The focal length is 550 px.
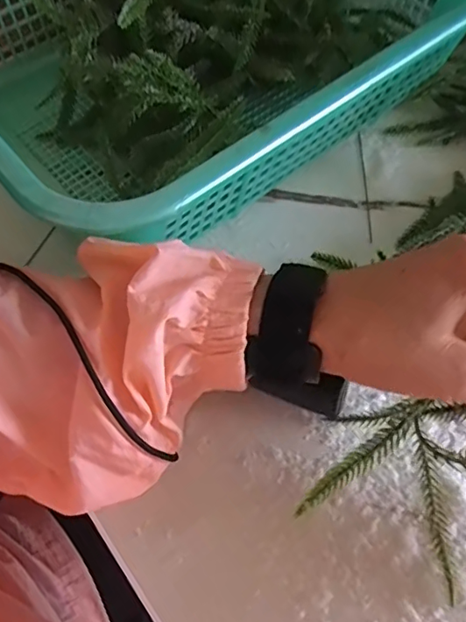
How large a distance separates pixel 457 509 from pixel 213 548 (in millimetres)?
126

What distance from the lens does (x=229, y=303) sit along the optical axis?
247 millimetres

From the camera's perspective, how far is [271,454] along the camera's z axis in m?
0.305

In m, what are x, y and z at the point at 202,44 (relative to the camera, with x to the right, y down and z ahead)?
(-0.022, -0.190, 0.388)

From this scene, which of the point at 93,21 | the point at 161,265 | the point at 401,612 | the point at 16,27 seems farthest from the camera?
the point at 16,27

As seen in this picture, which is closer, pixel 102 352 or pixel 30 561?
pixel 102 352

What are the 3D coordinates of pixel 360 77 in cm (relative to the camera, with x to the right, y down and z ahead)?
(7.0, -12.9, 30.7)

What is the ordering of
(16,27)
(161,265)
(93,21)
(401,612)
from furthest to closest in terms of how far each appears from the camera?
(16,27)
(93,21)
(401,612)
(161,265)

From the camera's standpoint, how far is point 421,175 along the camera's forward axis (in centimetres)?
40.9

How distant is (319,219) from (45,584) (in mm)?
350

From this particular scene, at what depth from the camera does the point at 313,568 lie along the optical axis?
10.97 inches

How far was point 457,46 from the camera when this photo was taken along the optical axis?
432 mm

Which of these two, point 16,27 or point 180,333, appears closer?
point 180,333

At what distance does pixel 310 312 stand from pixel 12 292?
0.142 m

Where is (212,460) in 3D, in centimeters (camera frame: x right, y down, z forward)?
(-1.2, 8.0, 30.1)

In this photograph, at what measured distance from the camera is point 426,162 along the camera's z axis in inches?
16.42

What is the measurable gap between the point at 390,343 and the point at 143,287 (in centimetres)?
10.7

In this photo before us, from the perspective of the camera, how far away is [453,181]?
41.0cm

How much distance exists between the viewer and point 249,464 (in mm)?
302

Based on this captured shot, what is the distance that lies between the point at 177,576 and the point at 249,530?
0.042 m

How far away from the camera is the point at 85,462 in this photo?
0.258 meters

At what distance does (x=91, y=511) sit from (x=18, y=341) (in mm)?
89

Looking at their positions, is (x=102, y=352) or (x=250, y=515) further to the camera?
(x=250, y=515)
